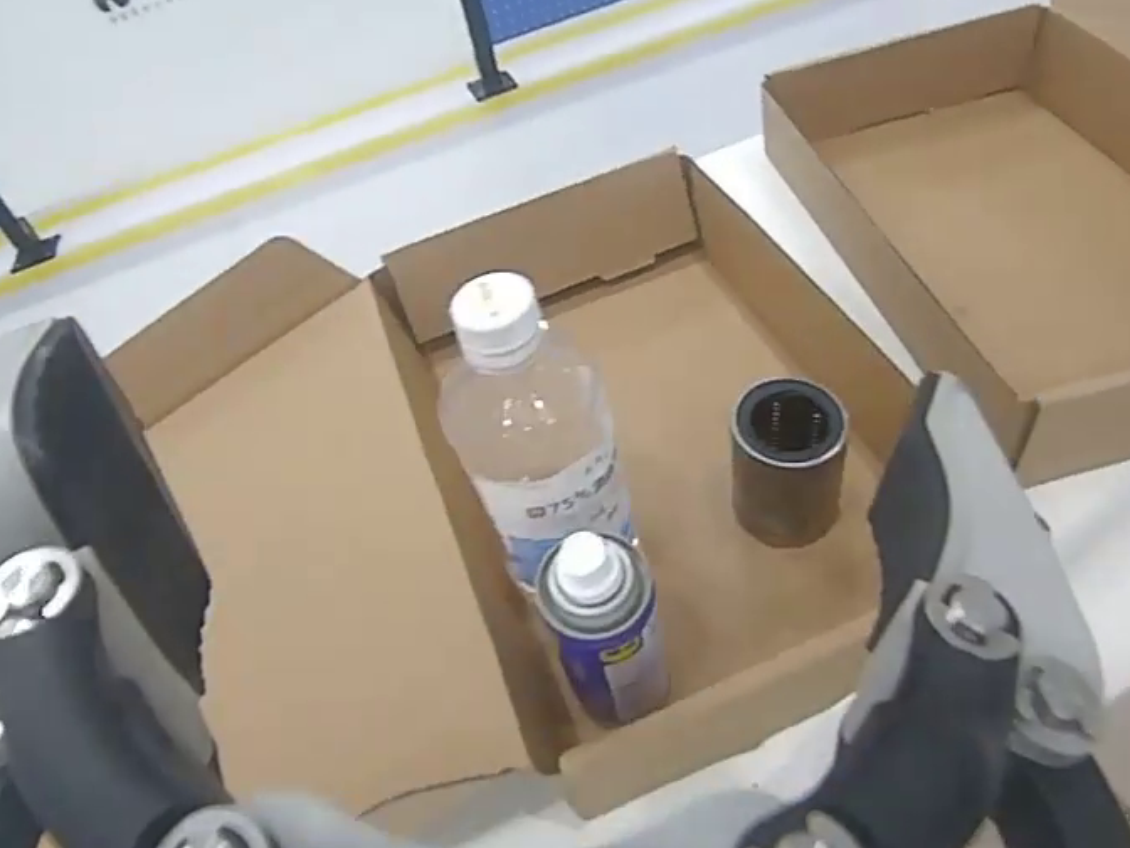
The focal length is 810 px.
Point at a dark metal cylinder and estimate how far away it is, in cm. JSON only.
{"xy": [787, 428], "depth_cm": 37.0}
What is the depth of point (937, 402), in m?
0.112
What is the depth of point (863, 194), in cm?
55.3
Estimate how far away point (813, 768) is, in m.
0.321
